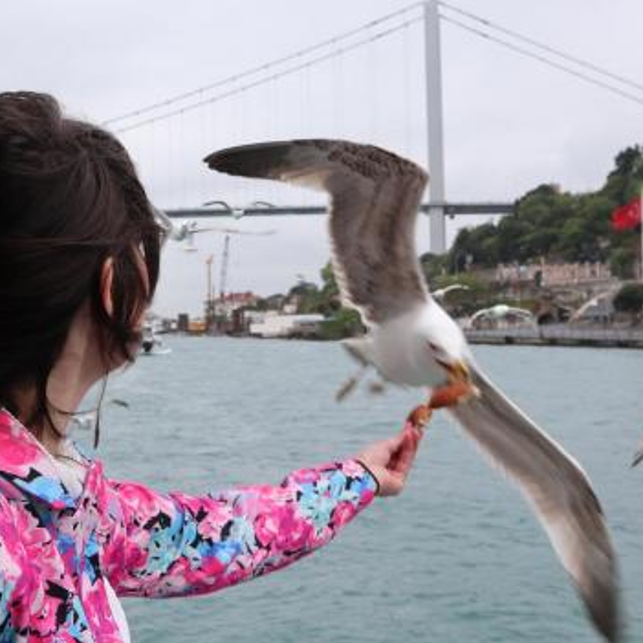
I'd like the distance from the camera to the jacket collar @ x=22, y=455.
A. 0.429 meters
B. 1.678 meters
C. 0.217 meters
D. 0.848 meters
B.
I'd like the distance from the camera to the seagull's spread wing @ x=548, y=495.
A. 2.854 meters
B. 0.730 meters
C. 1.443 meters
A.
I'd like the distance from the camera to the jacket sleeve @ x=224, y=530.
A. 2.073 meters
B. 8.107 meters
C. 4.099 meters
A.
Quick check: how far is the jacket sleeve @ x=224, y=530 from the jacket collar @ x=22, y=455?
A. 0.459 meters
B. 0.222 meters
A.
